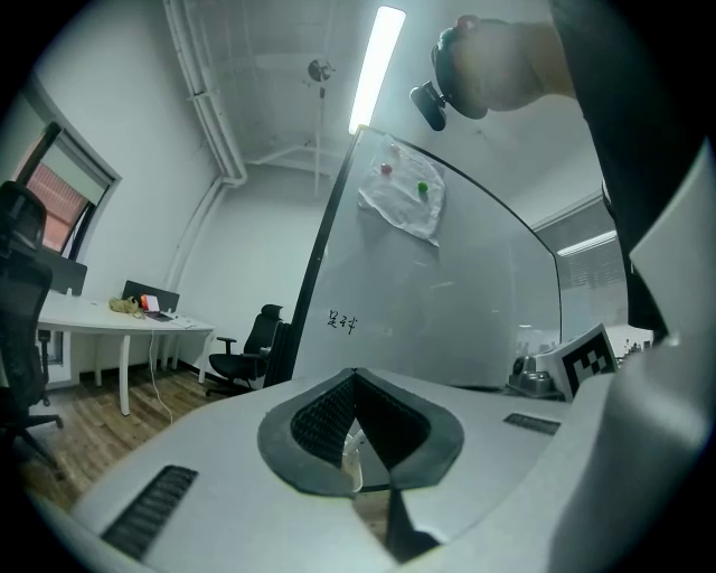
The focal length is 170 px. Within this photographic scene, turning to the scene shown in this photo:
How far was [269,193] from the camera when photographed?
2224 mm

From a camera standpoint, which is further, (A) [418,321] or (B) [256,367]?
(B) [256,367]

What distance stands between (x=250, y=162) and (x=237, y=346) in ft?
8.467

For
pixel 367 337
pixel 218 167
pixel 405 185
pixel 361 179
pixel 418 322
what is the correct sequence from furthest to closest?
pixel 218 167 > pixel 405 185 > pixel 361 179 > pixel 418 322 > pixel 367 337

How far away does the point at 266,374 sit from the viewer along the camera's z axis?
22.1 centimetres

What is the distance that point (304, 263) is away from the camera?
2.202 meters

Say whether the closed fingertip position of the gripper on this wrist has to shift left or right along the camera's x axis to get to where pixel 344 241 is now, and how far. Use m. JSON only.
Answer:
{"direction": "left", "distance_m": 0.029}

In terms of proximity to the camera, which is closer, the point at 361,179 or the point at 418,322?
the point at 418,322

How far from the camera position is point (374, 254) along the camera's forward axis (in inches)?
12.17

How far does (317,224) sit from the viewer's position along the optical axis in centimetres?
233.0

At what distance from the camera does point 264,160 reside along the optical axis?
194.8cm

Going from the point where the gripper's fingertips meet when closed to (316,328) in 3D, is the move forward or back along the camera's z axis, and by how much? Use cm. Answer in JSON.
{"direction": "forward", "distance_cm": 15.1}

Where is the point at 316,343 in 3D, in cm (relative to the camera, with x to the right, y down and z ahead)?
(-6.3, 8.9, 25.7)

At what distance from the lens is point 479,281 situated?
376 millimetres

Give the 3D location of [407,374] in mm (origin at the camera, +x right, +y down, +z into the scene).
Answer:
(97, 164, 288)

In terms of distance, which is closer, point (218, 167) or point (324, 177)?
point (218, 167)

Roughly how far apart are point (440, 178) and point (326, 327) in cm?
49.6

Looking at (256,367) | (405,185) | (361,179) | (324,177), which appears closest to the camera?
(361,179)

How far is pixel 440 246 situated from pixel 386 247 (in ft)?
0.456

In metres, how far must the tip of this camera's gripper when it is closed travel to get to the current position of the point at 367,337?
0.173

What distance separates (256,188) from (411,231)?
2.846 metres

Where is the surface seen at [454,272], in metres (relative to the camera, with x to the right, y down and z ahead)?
(0.228, -0.033, 0.355)

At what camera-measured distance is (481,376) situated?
340 millimetres

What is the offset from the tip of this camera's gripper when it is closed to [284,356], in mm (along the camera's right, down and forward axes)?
(-116, 52, 125)

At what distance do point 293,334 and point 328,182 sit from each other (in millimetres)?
2877

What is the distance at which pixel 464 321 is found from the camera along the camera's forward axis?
0.343 meters

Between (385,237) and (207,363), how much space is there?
8.703 feet
